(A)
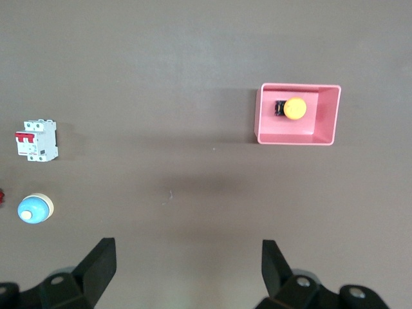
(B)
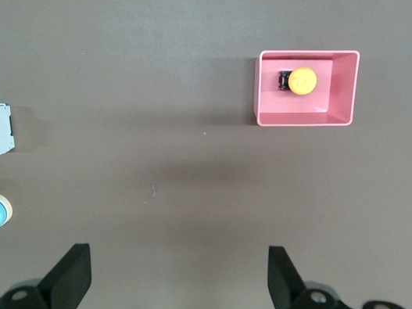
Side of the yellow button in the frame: right.
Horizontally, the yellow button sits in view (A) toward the right.
